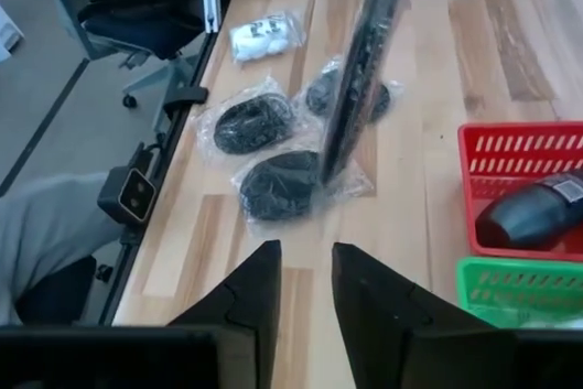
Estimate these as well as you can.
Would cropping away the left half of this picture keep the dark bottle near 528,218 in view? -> yes
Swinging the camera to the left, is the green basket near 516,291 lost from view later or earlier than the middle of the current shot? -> earlier
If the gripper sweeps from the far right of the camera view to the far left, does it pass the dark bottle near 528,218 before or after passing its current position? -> before
